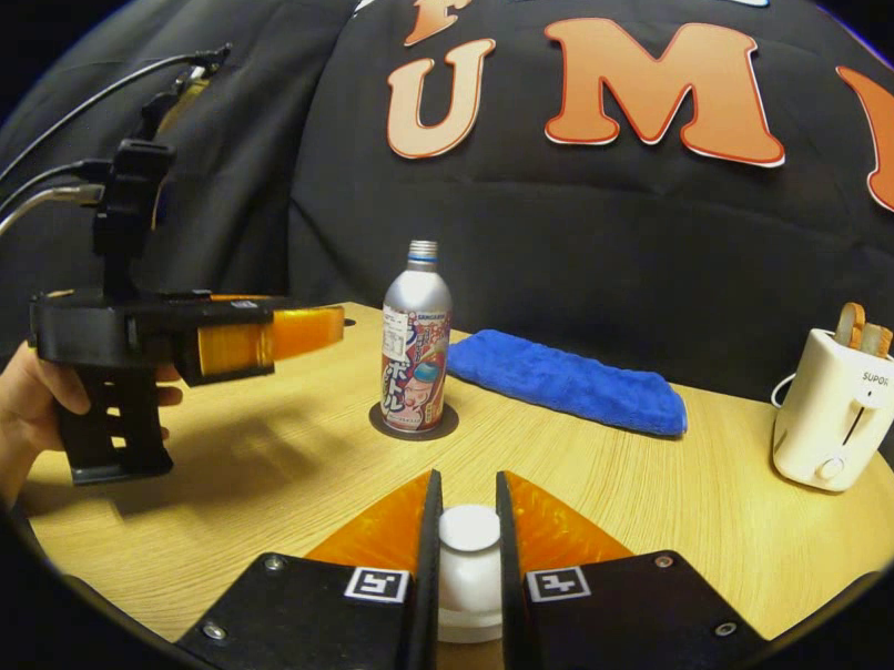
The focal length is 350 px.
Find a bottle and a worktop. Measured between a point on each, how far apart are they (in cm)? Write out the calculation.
Bottle: pixel (416, 339), depth: about 29.5 cm
Worktop: pixel (696, 515), depth: about 20.4 cm
Gap in the image plane: about 28.3 cm
Depth gap = 29.5 - 20.4 = 9.1 cm
Total distance = sqrt(gap in the image plane^2 + depth gap^2) = sqrt(28.3^2 + 9.1^2) = 29.7 cm
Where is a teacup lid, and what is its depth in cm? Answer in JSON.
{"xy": [470, 527], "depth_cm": 10.8}
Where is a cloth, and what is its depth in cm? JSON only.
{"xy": [568, 379], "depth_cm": 44.3}
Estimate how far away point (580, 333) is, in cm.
54.1
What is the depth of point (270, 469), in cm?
24.0
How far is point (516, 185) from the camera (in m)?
0.533
